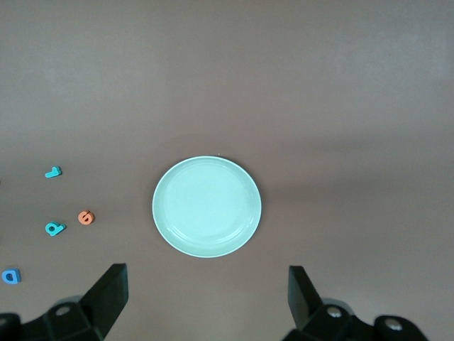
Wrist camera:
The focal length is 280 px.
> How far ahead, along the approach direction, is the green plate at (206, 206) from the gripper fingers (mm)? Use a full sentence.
The approach-axis offset between the TCP and the green plate at (206, 206) is 344 millimetres.
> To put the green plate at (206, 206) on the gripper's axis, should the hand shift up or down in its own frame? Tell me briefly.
Shift down.
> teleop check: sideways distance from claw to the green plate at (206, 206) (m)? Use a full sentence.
Taken left-right from the claw, the green plate at (206, 206) is located 0.03 metres left.
